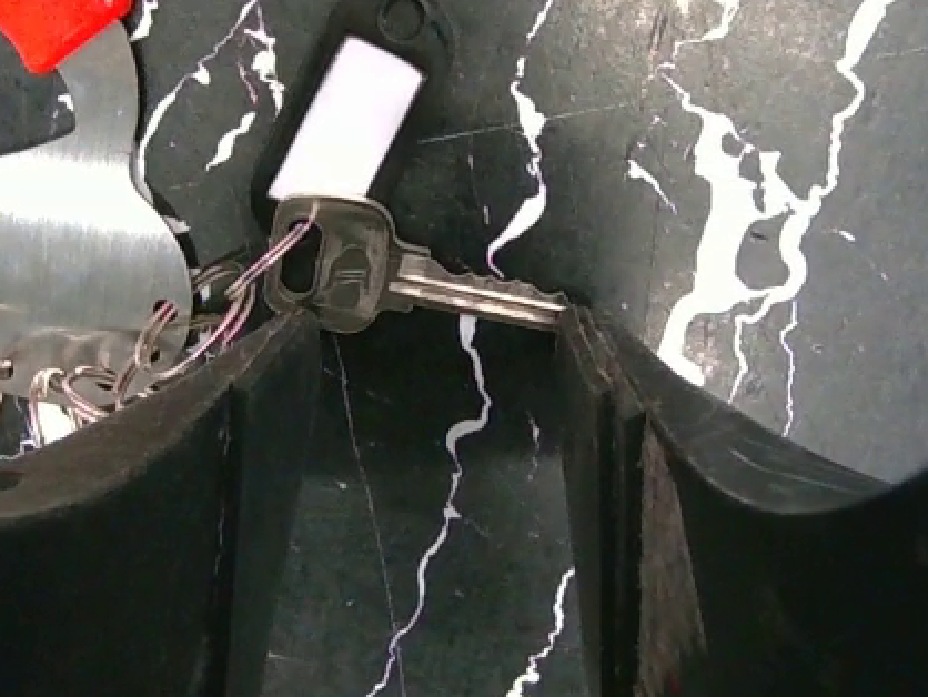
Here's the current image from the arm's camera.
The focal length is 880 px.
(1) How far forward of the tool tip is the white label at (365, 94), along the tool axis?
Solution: The white label at (365, 94) is 2.4 cm ahead.
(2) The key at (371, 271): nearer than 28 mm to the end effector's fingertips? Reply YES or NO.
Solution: YES
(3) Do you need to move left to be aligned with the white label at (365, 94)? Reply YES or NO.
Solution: YES
